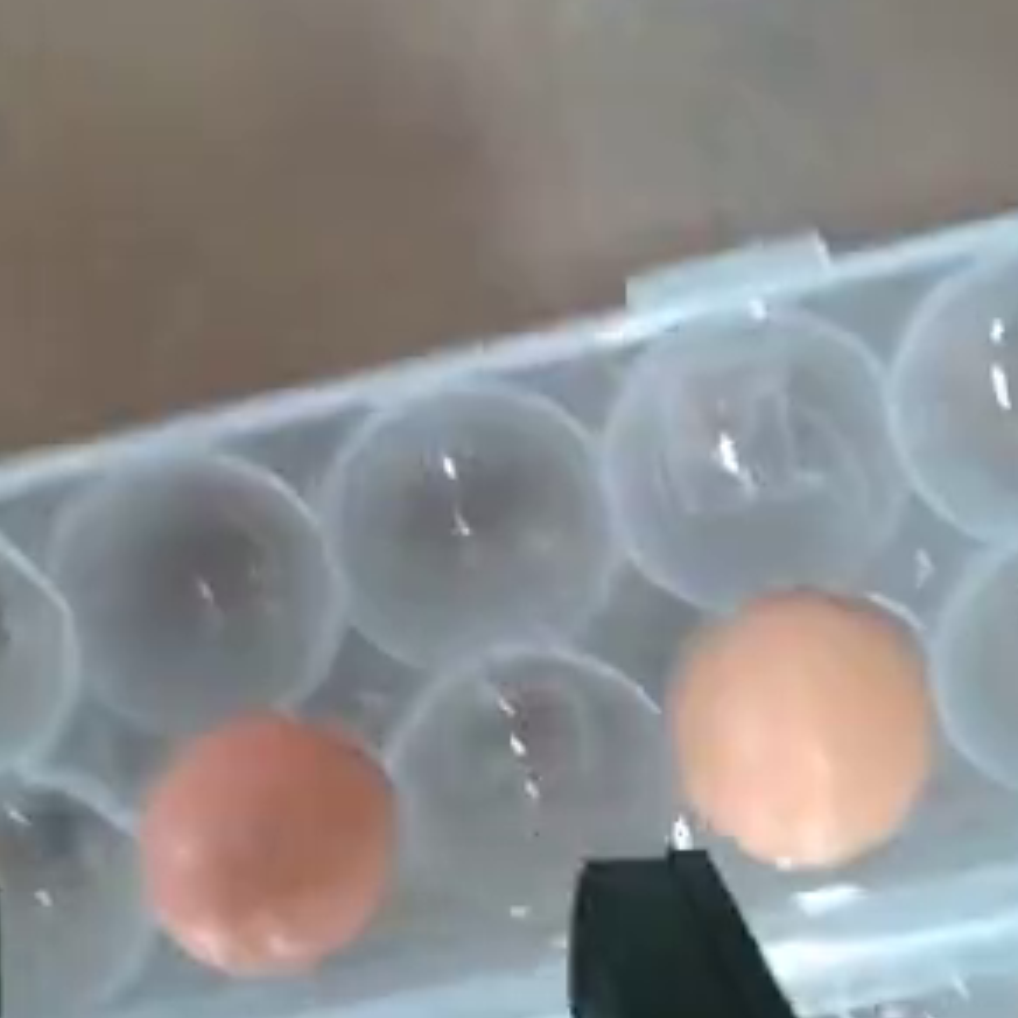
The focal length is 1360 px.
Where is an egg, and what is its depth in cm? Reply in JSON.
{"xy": [795, 697], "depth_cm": 21.2}
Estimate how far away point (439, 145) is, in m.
0.236
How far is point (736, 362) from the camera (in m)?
0.221
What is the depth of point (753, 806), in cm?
21.2
